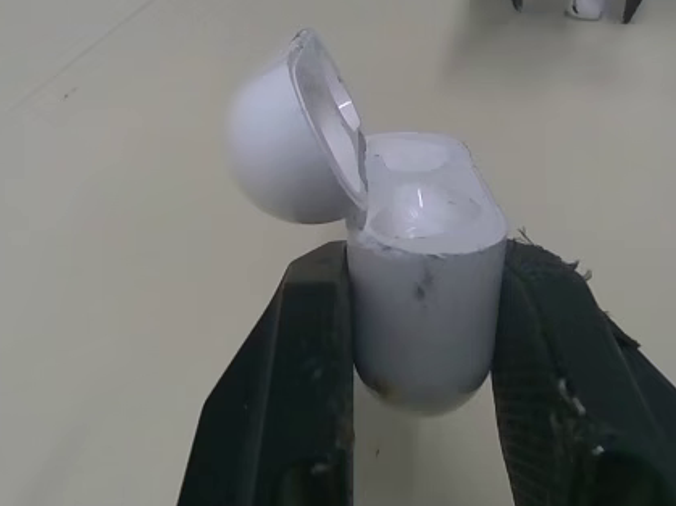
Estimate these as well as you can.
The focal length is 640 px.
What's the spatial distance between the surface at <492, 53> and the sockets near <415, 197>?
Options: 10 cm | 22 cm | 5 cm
22 cm

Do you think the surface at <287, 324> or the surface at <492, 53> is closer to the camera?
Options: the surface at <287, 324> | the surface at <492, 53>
the surface at <287, 324>

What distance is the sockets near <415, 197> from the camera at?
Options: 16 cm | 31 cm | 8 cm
8 cm

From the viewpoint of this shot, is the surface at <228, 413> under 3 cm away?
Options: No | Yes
No

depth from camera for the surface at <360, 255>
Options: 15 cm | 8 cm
8 cm

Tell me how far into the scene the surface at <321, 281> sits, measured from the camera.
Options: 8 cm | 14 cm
8 cm

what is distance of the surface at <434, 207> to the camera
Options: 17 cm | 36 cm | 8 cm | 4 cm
8 cm

